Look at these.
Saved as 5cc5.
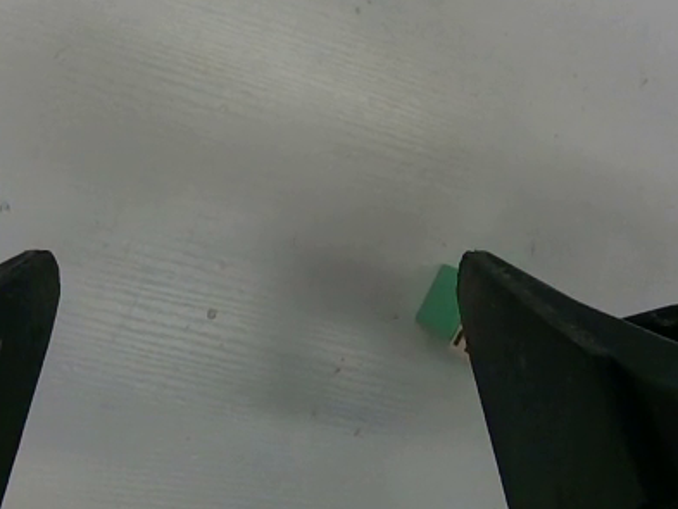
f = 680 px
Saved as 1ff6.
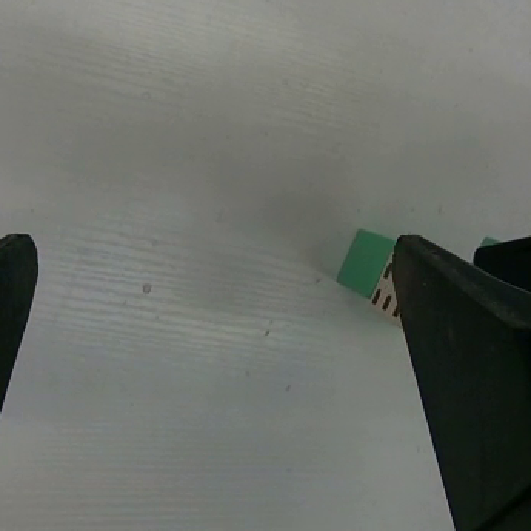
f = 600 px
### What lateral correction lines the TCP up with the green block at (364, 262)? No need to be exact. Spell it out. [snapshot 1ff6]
right sixty-six millimetres

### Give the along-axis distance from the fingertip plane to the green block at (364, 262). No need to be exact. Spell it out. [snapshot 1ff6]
seventy-nine millimetres

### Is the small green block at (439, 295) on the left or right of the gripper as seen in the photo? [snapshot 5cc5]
right

